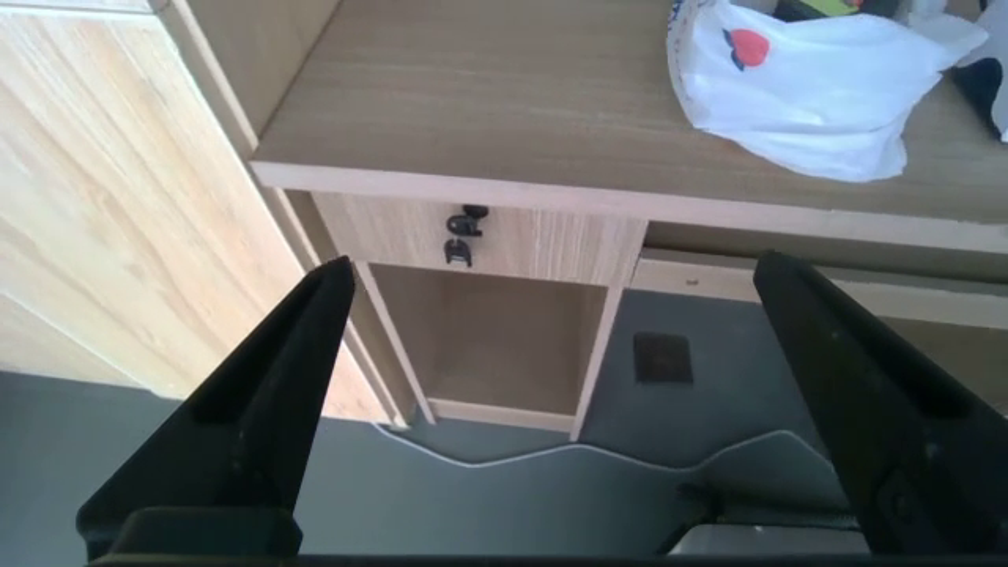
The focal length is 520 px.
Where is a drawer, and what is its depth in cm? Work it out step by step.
Pixel: (537, 244)
Edges: (327, 225), (639, 254)
Size in the image = sqrt((639 - 327)^2 + (254 - 225)^2) = 313 px
Actual size: about 29.3 cm
Depth = focal length * actual size / size in the image = 520 * 29.3 / 313 = 48.7 cm
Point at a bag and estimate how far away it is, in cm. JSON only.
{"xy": [807, 88], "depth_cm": 32.3}
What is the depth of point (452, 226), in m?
0.438
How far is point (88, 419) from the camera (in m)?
1.075
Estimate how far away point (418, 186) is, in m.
0.408
